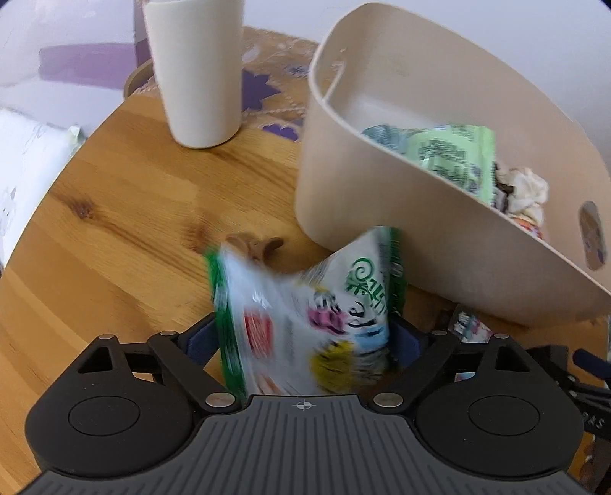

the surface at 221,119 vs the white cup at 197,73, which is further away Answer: Of the pair the surface at 221,119 and the white cup at 197,73, the one farther out is the surface at 221,119.
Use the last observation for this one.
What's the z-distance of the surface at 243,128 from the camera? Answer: As far as I can tell, the surface at 243,128 is 22.9 cm from the camera.
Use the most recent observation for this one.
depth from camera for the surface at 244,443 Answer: The distance from the camera to the surface at 244,443 comes out to 4.8 cm.
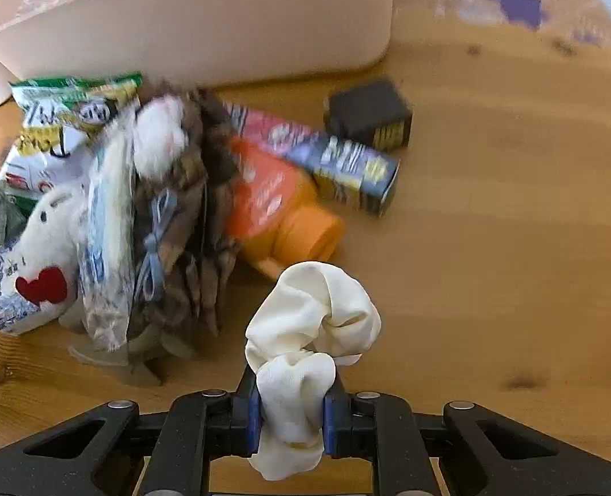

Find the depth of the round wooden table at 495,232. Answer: The image puts the round wooden table at 495,232 at a depth of 23.3 cm.
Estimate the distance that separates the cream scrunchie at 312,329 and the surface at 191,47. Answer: The direct distance between the cream scrunchie at 312,329 and the surface at 191,47 works out to 24.0 cm.
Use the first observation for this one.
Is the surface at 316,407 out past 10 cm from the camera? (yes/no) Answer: No
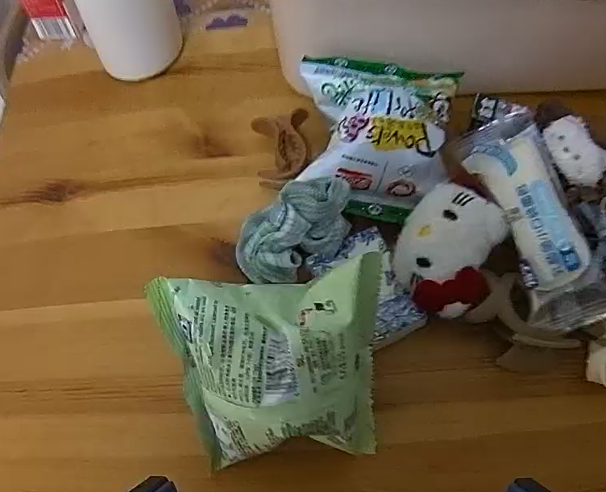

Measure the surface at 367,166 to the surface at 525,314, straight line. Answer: The distance separating the surface at 367,166 and the surface at 525,314 is roughly 13.5 cm.
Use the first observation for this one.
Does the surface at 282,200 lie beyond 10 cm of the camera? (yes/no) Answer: Yes
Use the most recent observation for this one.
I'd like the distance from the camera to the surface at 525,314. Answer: The camera depth at the surface at 525,314 is 34.7 cm.
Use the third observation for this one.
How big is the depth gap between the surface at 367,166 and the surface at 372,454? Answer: The surface at 367,166 is more remote from the camera than the surface at 372,454 by 5.1 cm.
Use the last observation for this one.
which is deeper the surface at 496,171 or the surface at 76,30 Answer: Between the surface at 496,171 and the surface at 76,30, the more distant from the lens is the surface at 76,30.
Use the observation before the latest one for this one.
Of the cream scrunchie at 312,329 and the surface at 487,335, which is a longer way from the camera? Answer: Looking at the cream scrunchie at 312,329 and the surface at 487,335, the one further back is the surface at 487,335.
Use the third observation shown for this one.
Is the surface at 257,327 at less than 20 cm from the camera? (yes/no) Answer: No
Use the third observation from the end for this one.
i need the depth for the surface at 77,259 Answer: The estimated depth of the surface at 77,259 from the camera is 17.3 cm.
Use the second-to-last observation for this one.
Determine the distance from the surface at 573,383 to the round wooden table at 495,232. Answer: The round wooden table at 495,232 lies at a distance from the surface at 573,383 of about 9.9 cm.
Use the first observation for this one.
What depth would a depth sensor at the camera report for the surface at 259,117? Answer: The distance from the camera to the surface at 259,117 comes out to 23.6 cm.
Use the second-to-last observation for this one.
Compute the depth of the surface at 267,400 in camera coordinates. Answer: The surface at 267,400 has a depth from the camera of 10.7 cm.
